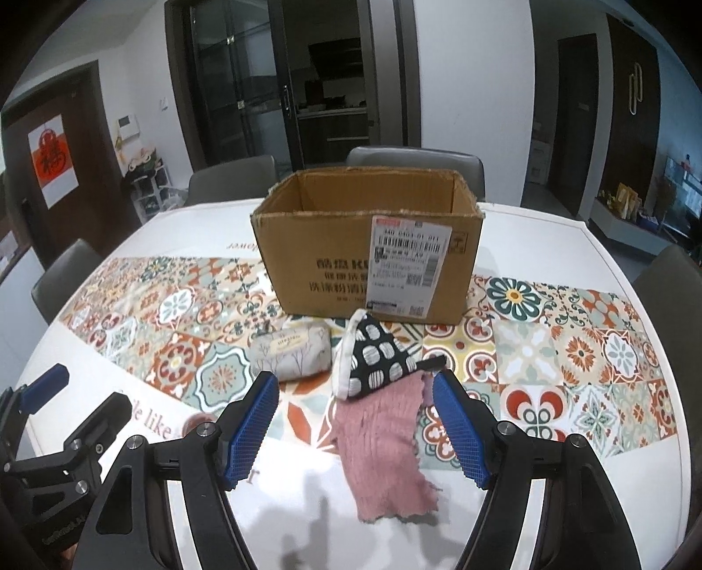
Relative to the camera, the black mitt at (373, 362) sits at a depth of twenty-five centimetres.
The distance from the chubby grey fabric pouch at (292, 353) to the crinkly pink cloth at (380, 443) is thirteen centimetres.
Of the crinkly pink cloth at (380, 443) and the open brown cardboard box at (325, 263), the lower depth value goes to the crinkly pink cloth.
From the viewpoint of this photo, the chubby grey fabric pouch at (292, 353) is twenty-eight centimetres away.
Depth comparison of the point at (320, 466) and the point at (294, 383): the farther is the point at (294, 383).
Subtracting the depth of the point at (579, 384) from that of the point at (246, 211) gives forty-two centimetres.
